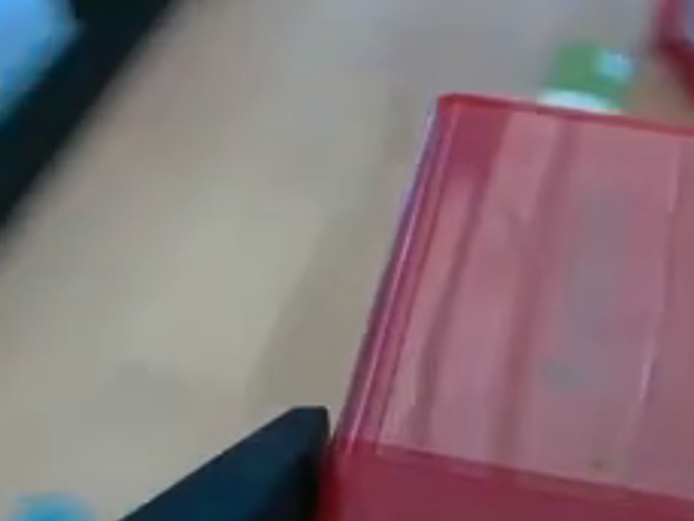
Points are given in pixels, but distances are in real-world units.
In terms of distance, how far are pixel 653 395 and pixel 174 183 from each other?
0.900 feet

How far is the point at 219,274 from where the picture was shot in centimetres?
32.5

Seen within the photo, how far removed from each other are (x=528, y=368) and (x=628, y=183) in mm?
25

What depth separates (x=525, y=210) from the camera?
0.108 meters

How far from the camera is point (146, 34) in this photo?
0.395 metres

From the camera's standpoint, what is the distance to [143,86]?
381 millimetres

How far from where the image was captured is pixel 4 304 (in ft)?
1.053

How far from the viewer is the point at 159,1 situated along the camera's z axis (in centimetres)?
39.8

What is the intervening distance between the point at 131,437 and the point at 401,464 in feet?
0.683

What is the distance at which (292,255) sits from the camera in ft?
1.078

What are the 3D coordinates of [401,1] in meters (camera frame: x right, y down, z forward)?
(0.024, -0.107, 0.408)

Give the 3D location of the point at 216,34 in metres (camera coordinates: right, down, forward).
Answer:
(-0.050, -0.089, 0.399)

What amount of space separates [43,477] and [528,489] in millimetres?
220

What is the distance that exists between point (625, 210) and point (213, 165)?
0.862ft

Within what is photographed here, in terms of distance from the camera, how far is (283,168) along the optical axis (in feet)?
1.159

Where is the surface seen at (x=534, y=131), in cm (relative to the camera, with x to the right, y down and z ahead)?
(2.2, -1.5, 11.3)

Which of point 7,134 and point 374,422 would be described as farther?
point 7,134

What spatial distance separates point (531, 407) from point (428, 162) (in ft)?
0.108

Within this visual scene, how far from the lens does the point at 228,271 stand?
32.6 centimetres

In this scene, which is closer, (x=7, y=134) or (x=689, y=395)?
(x=689, y=395)
